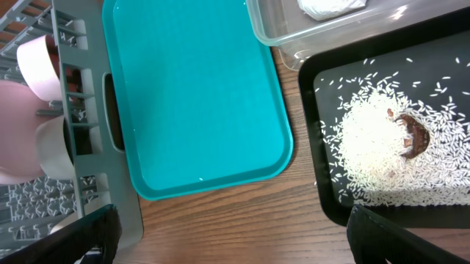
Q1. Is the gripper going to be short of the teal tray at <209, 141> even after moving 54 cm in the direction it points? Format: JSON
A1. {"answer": false}

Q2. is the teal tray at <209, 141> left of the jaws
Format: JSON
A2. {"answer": true}

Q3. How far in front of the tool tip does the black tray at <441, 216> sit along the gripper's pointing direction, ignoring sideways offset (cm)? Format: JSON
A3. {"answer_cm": 11}

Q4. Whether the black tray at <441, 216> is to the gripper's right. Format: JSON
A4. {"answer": true}

